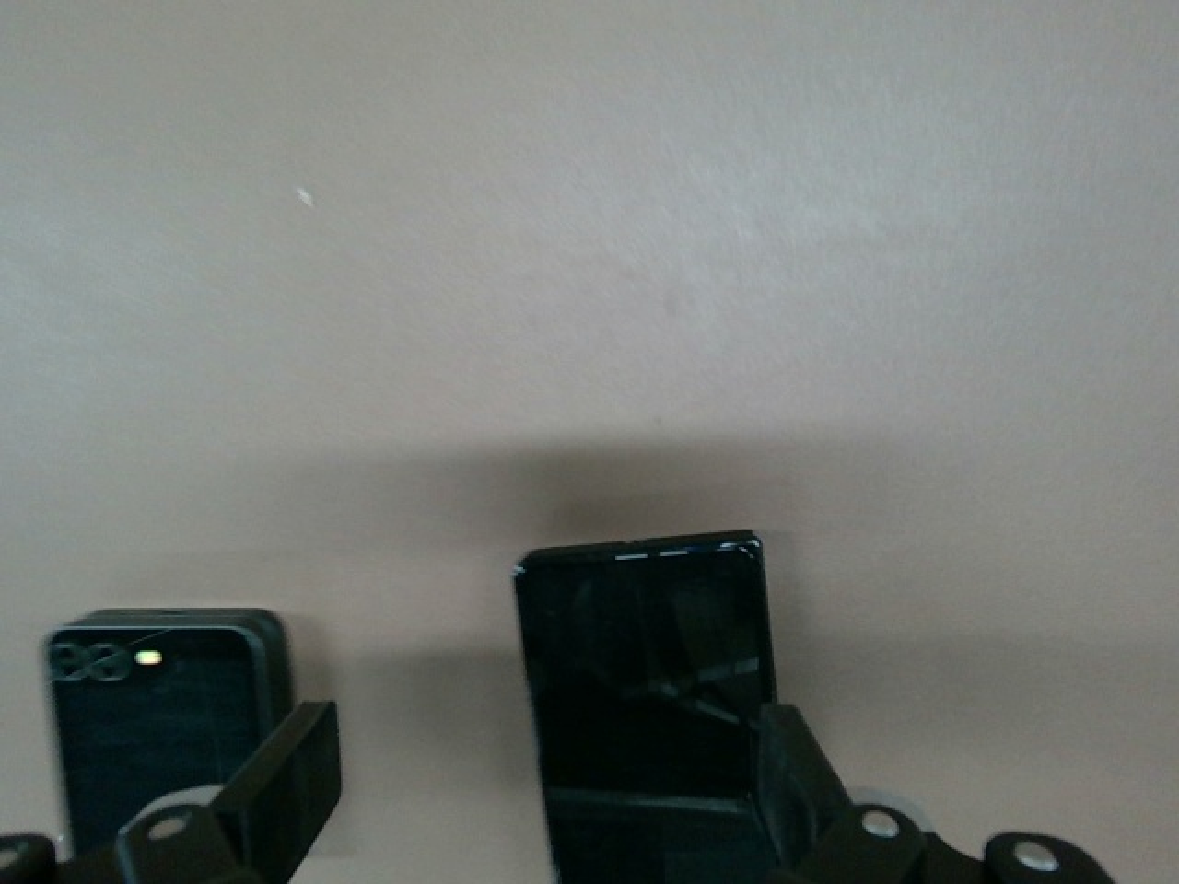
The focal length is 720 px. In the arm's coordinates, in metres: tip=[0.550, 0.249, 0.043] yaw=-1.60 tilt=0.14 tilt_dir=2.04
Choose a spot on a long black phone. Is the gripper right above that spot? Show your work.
Long black phone: at (645, 691)
Where the gripper would land: (575, 647)
Offset right in the picture ≈ 0.019 m
Offset up in the picture ≈ -0.012 m
Picture right, in the arm's axes = (cos(yaw), sin(yaw)) = (cos(-1.60), sin(-1.60)) = (-0.029, -1.000)
Picture up, in the arm's axes = (-sin(yaw), cos(yaw)) = (1.000, -0.029)
Move = offset right * picture right + offset up * picture up = 0.019 * (-0.029, -1.000) + (-0.012) * (1.000, -0.029) = (-0.013, -0.019) m
New position = tip + move = (0.550, 0.249) + (-0.013, -0.019) = (0.537, 0.230) m
Length of the move = sqrt((-0.013)^2 + (-0.019)^2) = 0.023 m
Lined up (within 0.02 m)? 0.023 >= 0.02, so no
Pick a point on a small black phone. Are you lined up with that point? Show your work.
Small black phone: at (163, 722)
Where the gripper would land: (575, 647)
Offset right in the picture ≈ -0.127 m
Offset up in the picture ≈ -0.026 m
Picture right, in the arm's axes = (cos(yaw), sin(yaw)) = (cos(-1.60), sin(-1.60)) = (-0.029, -1.000)
Picture up, in the arm's axes = (-sin(yaw), cos(yaw)) = (1.000, -0.029)
Move = offset right * picture right + offset up * picture up = -0.127 * (-0.029, -1.000) + (-0.026) * (1.000, -0.029) = (-0.022, 0.128) m
New position = tip + move = (0.550, 0.249) + (-0.022, 0.128) = (0.528, 0.377) m
Length of the move = sqrt((-0.022)^2 + 0.128^2) = 0.130 m
Lined up (within 0.02 m)? 0.130 >= 0.02, so no
